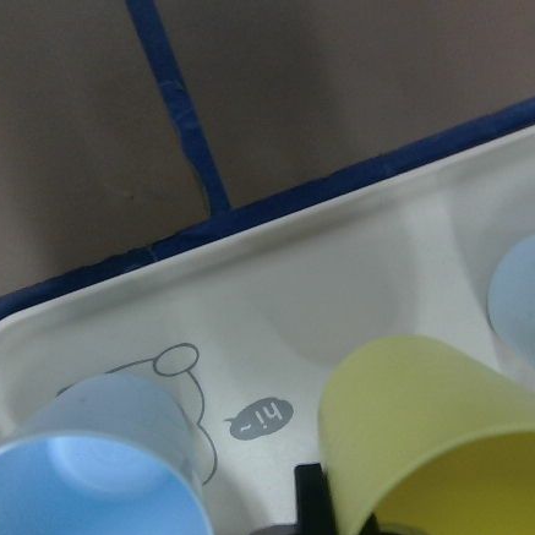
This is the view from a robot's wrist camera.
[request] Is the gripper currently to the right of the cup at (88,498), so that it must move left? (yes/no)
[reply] Yes
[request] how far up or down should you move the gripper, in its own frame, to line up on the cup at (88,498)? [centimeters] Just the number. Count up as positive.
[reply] -3.1
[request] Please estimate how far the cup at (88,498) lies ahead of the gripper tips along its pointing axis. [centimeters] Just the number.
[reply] 6.3
